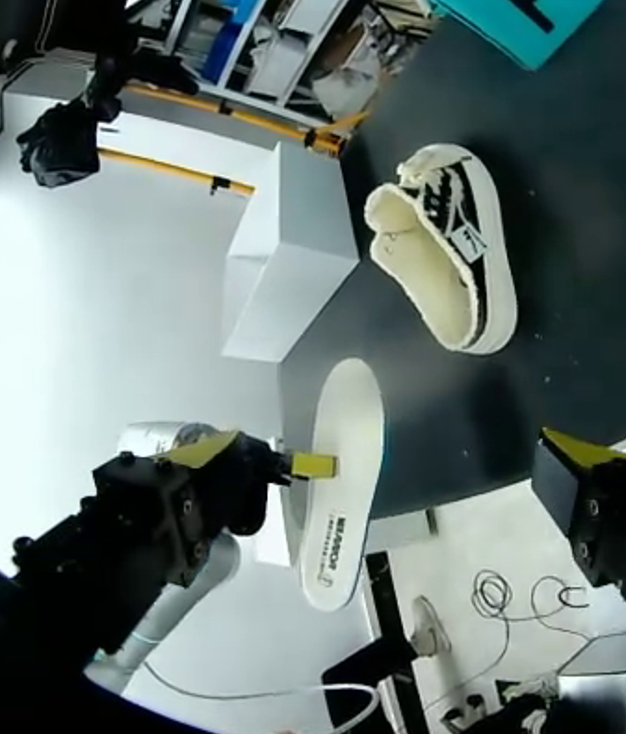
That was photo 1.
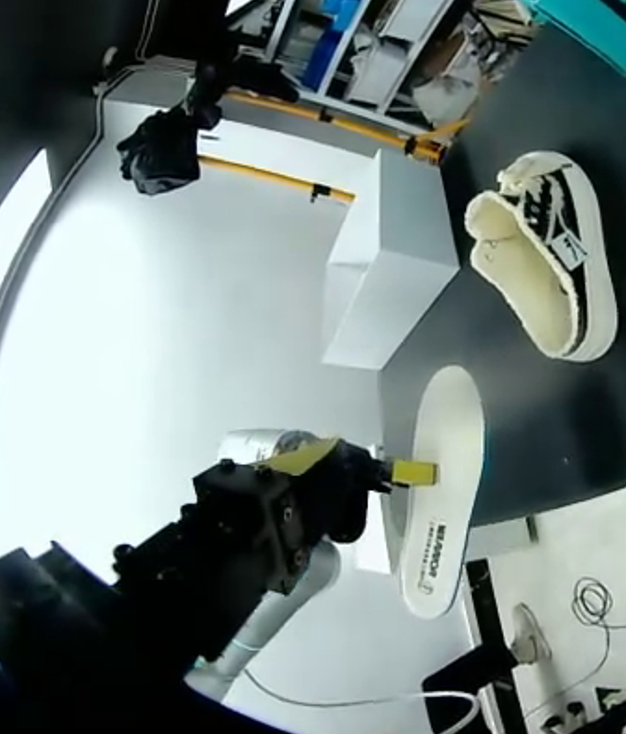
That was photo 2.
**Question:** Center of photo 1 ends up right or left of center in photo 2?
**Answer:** right

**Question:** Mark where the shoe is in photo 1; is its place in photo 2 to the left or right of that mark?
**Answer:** right

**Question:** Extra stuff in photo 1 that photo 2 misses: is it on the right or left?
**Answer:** right

